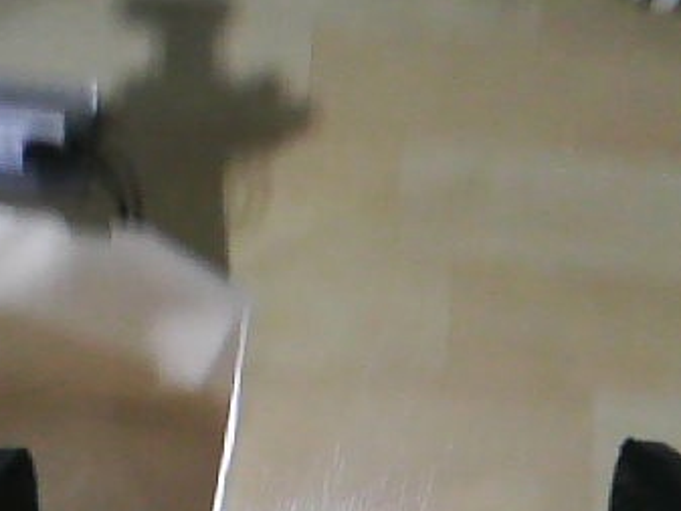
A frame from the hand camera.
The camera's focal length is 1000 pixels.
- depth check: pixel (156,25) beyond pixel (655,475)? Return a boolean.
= true
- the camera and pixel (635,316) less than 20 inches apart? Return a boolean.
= false
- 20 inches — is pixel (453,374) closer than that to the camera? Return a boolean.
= false
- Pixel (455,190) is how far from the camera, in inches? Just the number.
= 41.8
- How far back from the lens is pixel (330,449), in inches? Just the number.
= 38.0
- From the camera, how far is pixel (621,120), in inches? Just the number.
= 43.4
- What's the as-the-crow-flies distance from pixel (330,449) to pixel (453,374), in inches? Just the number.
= 5.7
